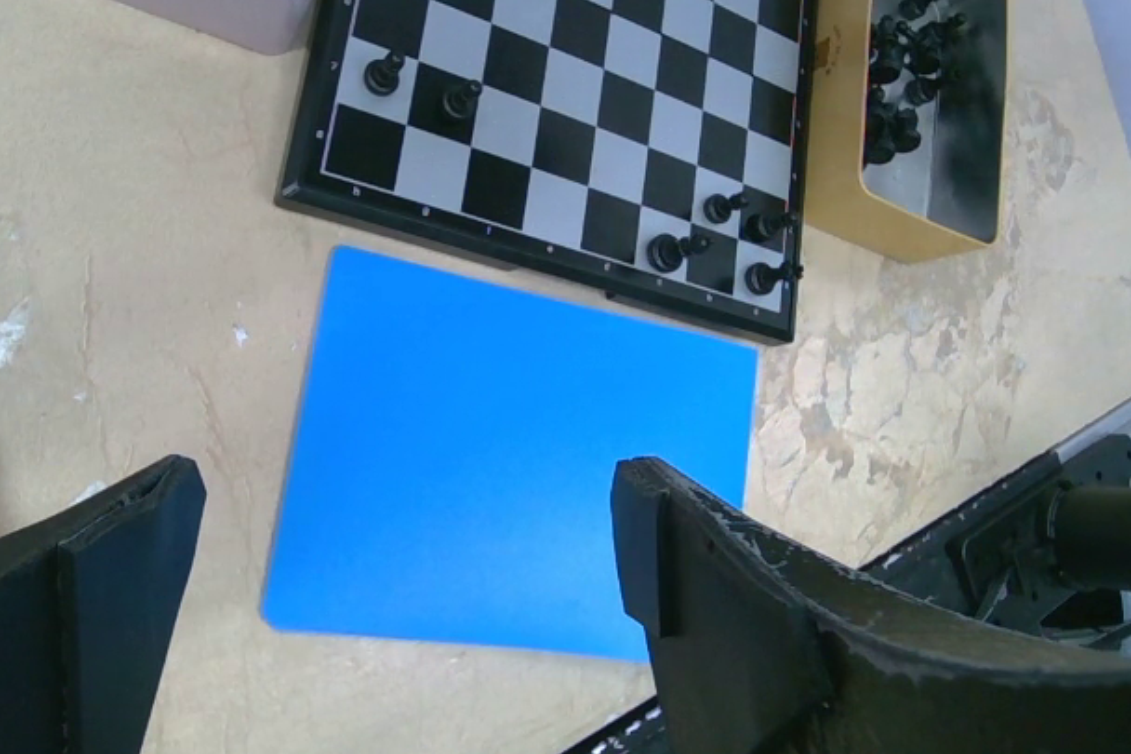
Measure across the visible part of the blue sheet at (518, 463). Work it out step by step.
Real size ≈ 15.7 cm
Edge pixels: (483, 642), (551, 301)
Size in pixels = sqrt((551 - 483)^2 + (642 - 301)^2) = 348 px
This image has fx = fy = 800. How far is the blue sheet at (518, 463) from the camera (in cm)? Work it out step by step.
Distance from the camera = focal length * real size / size in pixels = 800 * 15.7 / 348 = 36.1 cm
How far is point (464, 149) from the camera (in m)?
0.360
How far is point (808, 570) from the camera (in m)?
0.092
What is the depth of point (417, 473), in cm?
34.7
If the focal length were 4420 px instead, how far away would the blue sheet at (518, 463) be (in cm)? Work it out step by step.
Distance from the camera = focal length * real size / size in pixels = 4420 * 15.7 / 348 = 199.4 cm
